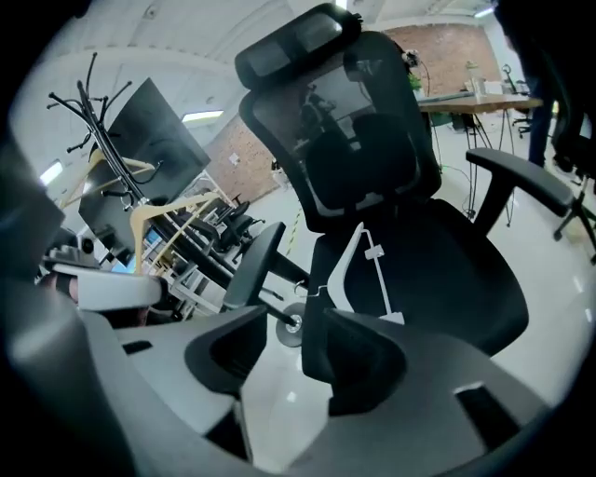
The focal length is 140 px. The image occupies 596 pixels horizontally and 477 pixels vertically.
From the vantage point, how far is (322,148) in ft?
1.174

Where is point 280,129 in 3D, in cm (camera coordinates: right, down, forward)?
(-4.7, -31.8, 35.7)

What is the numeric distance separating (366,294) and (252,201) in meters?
4.645

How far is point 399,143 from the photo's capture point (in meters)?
0.285

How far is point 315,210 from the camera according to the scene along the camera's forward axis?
475 mm

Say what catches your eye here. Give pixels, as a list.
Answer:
- coat rack (88, 98)

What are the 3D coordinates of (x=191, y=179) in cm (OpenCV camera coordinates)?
(-58.1, -31.4, 63.9)

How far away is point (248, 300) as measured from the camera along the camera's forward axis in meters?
0.206

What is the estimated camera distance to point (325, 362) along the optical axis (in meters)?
0.215

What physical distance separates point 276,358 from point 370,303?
2.671ft

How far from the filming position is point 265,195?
4.213 metres

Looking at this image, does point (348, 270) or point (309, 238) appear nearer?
point (348, 270)

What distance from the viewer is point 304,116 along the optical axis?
32.1cm

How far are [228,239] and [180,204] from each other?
1.200m

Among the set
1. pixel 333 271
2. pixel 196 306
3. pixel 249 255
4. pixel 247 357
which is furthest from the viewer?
pixel 196 306

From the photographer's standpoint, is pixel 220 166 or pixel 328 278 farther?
pixel 220 166

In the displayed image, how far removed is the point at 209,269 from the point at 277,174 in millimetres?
3205

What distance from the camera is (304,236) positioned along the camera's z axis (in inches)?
59.97
